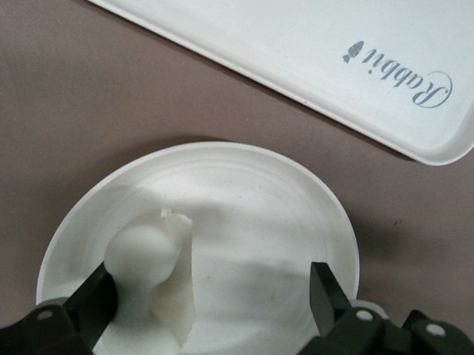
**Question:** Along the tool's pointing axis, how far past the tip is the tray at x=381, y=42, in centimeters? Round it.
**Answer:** roughly 5 cm

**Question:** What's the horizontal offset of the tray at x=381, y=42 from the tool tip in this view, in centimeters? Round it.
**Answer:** right by 10 cm

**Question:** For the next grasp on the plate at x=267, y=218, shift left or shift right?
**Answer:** right

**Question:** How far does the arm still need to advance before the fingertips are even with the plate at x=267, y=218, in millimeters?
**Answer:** roughly 46 mm

